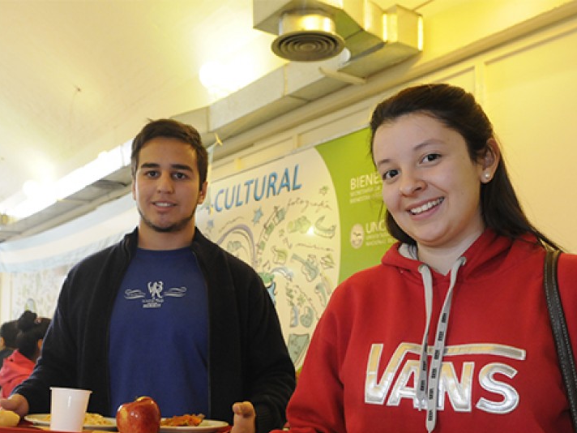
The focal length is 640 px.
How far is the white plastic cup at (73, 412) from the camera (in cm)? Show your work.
Opposite edges: (70, 388), (70, 432)
Actual size ≈ 11.6 cm
Size in the image = 432 - 388 = 44 px
Depth = focal length × actual size / size in the image = 640 × 11.6 / 44 = 168.7 cm
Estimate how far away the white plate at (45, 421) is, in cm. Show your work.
Opposite edges: (24, 418), (116, 423)
Actual size ≈ 24.8 cm
Size in the image = √((116 - 24)² + (423 - 418)²) = 92 px
Depth = focal length × actual size / size in the image = 640 × 24.8 / 92 = 172.5 cm
